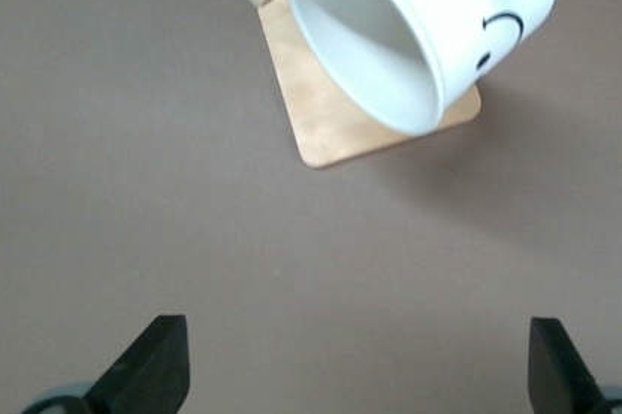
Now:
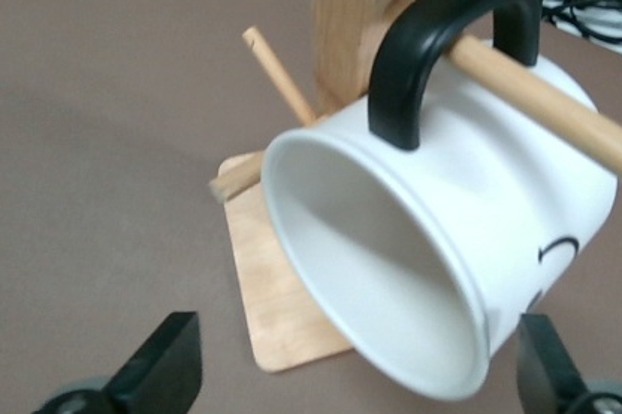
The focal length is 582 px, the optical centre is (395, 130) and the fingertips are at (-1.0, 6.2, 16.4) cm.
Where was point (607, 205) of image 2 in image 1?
out of view
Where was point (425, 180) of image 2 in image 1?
out of view
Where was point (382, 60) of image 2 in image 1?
out of view
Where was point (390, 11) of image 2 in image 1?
out of view
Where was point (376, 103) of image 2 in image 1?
out of view
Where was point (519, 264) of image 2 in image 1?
[467, 30]
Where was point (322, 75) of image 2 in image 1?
out of view
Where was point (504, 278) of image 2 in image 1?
[455, 39]
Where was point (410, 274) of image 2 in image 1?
[398, 54]
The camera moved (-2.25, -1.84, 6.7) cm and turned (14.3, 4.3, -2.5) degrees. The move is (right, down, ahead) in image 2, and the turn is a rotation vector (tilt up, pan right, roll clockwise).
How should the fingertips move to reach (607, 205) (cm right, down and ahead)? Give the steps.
Match in image 1: out of view, so can't triangulate
Depth by eye ≈ 19.0 cm
Right of the camera = (x - centre x) · depth / focal length = (607 - 395) · 19.0 / 582 = 6.9 cm
Down from the camera = (y - centre y) · depth / focal length = (205 - 130) · 19.0 / 582 = 2.4 cm
Offset = (right, down, depth) - fingertips = (6.9, 2.4, 19.0) - (-1.0, 6.2, 16.4) = (7.9, -3.8, 2.6) cm
Between the fingers? no
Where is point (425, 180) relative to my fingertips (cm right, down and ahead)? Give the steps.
Match in image 1: out of view, so can't triangulate
Depth by eye ≈ 15.0 cm
Right of the camera = (x - centre x) · depth / focal length = (425 - 395) · 15.0 / 582 = 0.8 cm
Down from the camera = (y - centre y) · depth / focal length = (180 - 130) · 15.0 / 582 = 1.3 cm
Offset = (right, down, depth) - fingertips = (0.8, 1.3, 15.0) - (-1.0, 6.2, 16.4) = (1.8, -4.9, -1.4) cm
Between the fingers? no
